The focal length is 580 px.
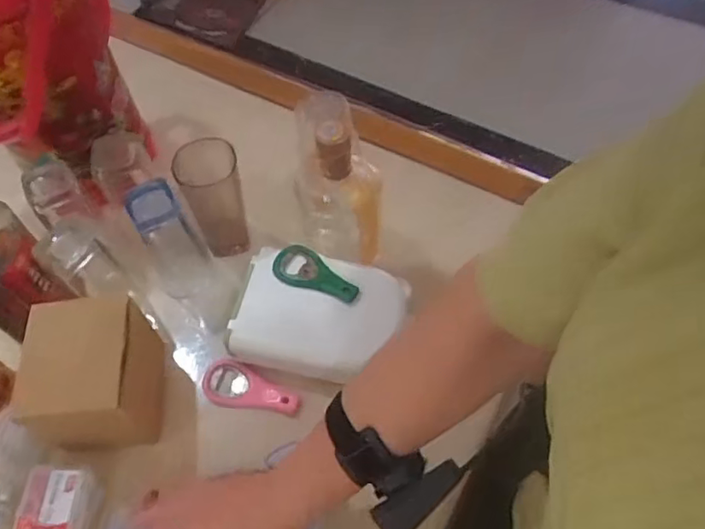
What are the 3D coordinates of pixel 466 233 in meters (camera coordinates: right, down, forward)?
(0.131, -0.036, 0.681)

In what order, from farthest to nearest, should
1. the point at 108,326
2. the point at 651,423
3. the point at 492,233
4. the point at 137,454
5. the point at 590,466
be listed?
the point at 492,233, the point at 137,454, the point at 108,326, the point at 590,466, the point at 651,423

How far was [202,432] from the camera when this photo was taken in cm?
57.1

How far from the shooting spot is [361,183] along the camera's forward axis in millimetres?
560

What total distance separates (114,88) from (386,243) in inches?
13.82

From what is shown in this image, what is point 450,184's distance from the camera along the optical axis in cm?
72.3

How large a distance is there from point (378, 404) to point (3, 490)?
0.376 metres

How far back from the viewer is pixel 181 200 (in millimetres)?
569

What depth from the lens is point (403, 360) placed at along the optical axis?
38.9 cm

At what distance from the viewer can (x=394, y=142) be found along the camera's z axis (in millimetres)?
748

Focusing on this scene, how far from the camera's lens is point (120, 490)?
1.759ft

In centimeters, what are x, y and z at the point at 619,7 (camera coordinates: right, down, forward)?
(105.2, -102.1, 231.5)

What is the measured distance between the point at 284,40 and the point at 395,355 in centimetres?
262.6

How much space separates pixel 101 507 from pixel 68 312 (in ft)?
0.597

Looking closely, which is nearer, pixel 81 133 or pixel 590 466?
pixel 590 466

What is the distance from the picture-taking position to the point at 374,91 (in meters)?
1.862

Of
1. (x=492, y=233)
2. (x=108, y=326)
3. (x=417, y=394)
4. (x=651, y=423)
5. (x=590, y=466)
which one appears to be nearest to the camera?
(x=651, y=423)

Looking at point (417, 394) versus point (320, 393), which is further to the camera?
point (320, 393)

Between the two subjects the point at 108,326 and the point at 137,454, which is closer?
the point at 108,326

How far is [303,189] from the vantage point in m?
0.565

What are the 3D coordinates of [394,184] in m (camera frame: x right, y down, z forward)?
(0.050, -0.099, 0.708)

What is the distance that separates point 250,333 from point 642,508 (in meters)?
0.385

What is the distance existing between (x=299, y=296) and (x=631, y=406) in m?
0.369
